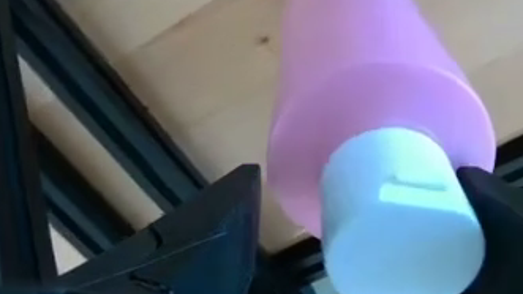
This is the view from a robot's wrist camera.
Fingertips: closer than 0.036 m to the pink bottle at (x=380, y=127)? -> yep
